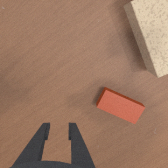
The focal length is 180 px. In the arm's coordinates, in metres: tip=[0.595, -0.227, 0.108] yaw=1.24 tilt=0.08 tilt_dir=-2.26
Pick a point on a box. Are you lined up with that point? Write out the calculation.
Box: pixel (158, 33)
Going straight down, the gripper lands at: (70, 84)
Error right in the image ≈ 0.104 m
Error up in the image ≈ 0.074 m
Image right, in the arm's axes = (cos(yaw), sin(yaw)) = (cos(1.24), sin(1.24)) = (0.325, 0.946)
Image up, in the arm's axes = (-sin(yaw), cos(yaw)) = (-0.946, 0.325)
Move = error right * image right + error up * image up = 0.104 * (0.325, 0.946) + 0.074 * (-0.946, 0.325) = (-0.036, 0.122) m
New position = tip + move = (0.595, -0.227) + (-0.036, 0.122) = (0.559, -0.105) m
Distance to move = sqrt((-0.036)^2 + 0.122^2) = 0.127 m
Lined up (within 0.02 m)? 0.127 >= 0.02, so no
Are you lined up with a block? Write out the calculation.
Block: pixel (120, 105)
Going straight down, the gripper lands at: (70, 84)
Error right in the image ≈ 0.073 m
Error up in the image ≈ -0.026 m
Image right, in the arm's axes = (cos(yaw), sin(yaw)) = (cos(1.24), sin(1.24)) = (0.325, 0.946)
Image up, in the arm's axes = (-sin(yaw), cos(yaw)) = (-0.946, 0.325)
Move = error right * image right + error up * image up = 0.073 * (0.325, 0.946) + (-0.026) * (-0.946, 0.325) = (0.048, 0.061) m
New position = tip + move = (0.595, -0.227) + (0.048, 0.061) = (0.643, -0.166) m
Distance to move = sqrt(0.048^2 + 0.061^2) = 0.078 m
Lined up (within 0.02 m)? 0.078 >= 0.02, so no
